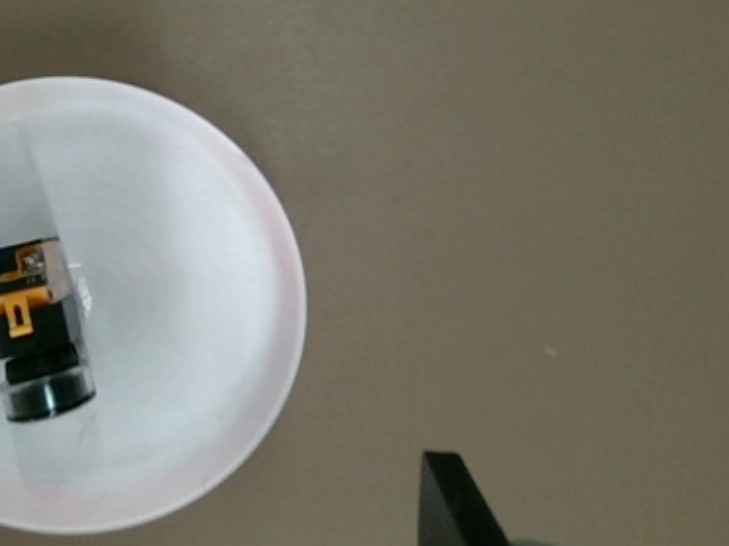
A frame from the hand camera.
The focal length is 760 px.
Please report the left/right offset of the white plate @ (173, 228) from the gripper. 2.1 cm left
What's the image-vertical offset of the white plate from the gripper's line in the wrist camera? 2.8 cm up
